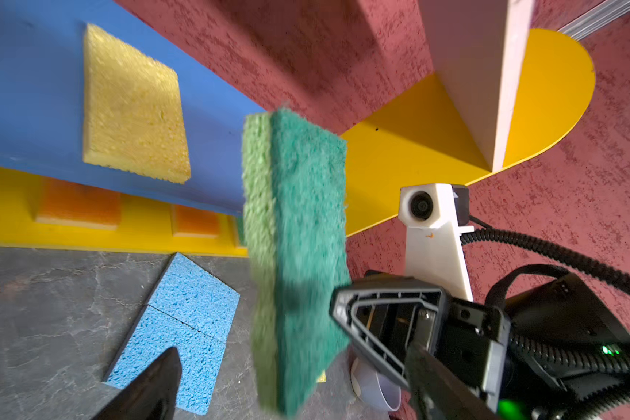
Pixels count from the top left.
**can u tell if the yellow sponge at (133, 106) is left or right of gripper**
Easy: left.

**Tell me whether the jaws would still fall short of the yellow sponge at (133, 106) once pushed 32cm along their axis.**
No

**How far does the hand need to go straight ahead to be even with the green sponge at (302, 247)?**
Around 1.1in to go.

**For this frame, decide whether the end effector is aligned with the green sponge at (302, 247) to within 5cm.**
Yes

